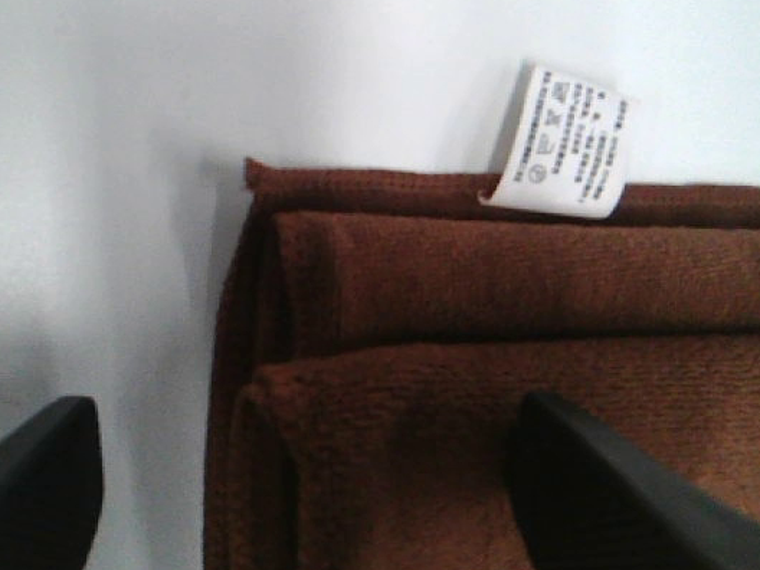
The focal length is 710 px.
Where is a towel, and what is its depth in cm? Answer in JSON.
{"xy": [484, 419], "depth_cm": 11.9}
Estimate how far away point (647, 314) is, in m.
0.142
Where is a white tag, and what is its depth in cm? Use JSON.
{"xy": [557, 140], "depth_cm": 14.8}
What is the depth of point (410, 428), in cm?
11.5
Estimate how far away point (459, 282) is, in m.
0.131
